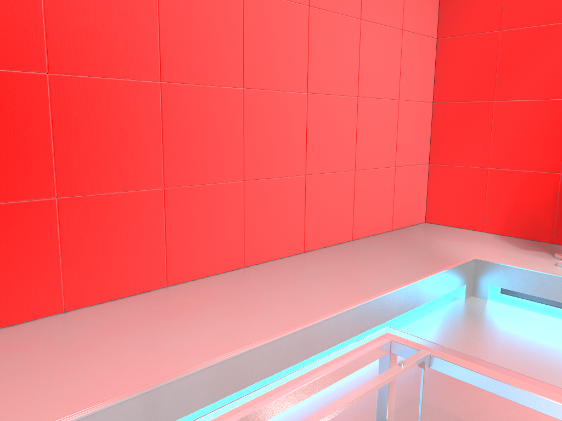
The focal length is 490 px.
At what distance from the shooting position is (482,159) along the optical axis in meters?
3.73

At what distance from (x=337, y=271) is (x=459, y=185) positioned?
1.68m

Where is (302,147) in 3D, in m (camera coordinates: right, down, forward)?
(0.13, -0.39, 2.99)

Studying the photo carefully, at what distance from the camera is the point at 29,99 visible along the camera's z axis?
6.21ft

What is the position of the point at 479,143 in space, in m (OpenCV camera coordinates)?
(1.52, -0.51, 3.74)

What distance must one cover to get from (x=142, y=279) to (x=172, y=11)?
1274 mm

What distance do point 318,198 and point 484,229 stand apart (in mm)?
1503

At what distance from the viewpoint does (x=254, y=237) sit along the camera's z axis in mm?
2810

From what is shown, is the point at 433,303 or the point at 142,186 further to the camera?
the point at 433,303

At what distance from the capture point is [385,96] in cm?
351

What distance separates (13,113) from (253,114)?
3.95 feet

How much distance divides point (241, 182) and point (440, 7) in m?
2.36

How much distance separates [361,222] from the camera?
352cm

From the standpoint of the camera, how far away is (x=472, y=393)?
0.69m

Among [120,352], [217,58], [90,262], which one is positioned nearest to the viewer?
[120,352]

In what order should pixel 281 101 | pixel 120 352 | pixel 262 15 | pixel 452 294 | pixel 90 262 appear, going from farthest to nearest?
1. pixel 452 294
2. pixel 281 101
3. pixel 262 15
4. pixel 90 262
5. pixel 120 352

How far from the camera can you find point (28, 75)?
6.17 feet

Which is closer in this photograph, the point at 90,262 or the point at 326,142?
the point at 90,262

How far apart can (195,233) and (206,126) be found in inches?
21.8

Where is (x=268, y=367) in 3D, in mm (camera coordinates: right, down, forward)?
(-49, 603, 1865)

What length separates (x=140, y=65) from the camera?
2188 mm

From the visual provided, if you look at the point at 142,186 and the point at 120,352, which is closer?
the point at 120,352

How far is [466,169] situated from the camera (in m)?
3.83
